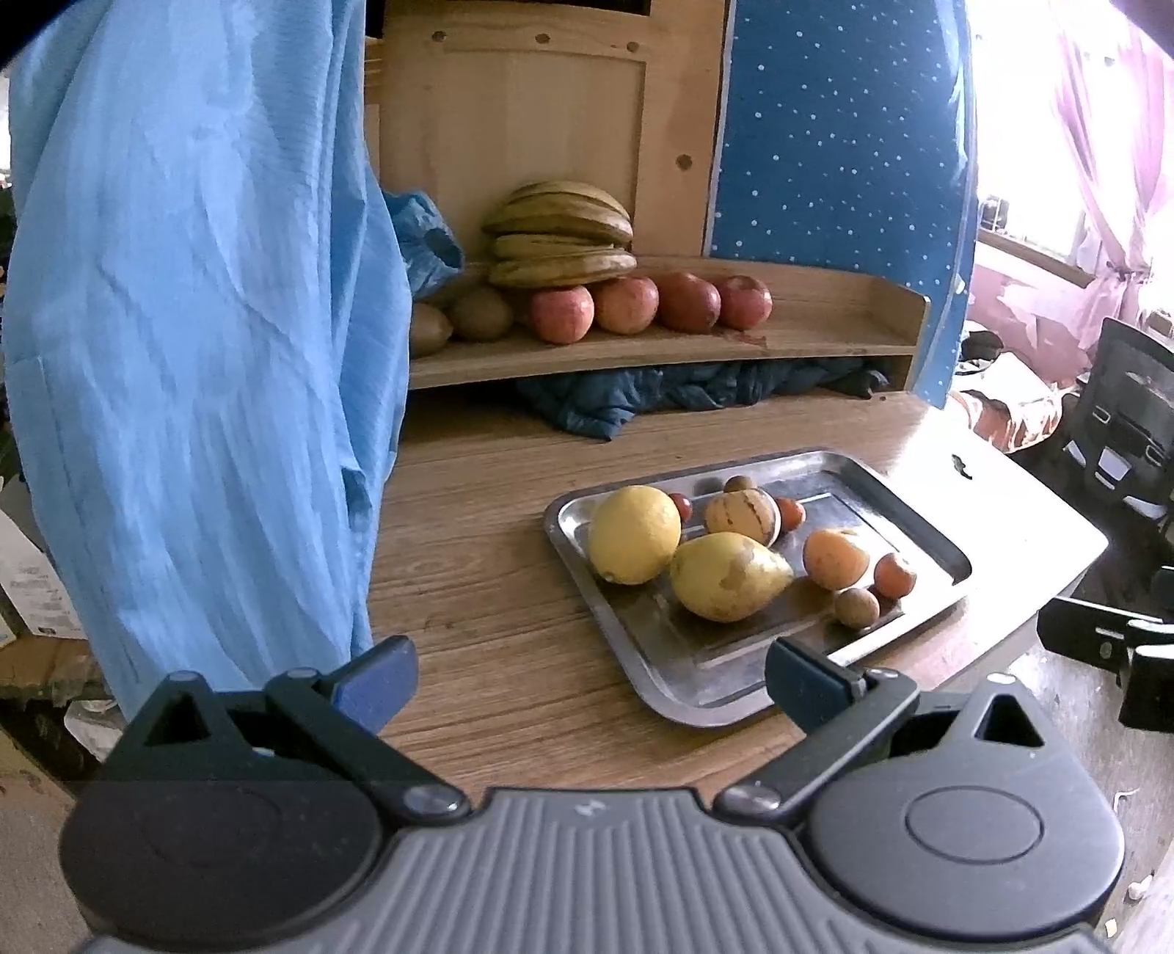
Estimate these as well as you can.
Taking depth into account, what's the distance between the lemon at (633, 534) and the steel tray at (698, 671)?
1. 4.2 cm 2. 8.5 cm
2
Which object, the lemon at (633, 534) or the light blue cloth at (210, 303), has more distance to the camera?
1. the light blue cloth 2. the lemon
2
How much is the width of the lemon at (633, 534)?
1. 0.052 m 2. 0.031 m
1
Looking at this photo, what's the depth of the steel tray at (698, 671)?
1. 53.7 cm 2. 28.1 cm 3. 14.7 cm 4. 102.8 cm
2
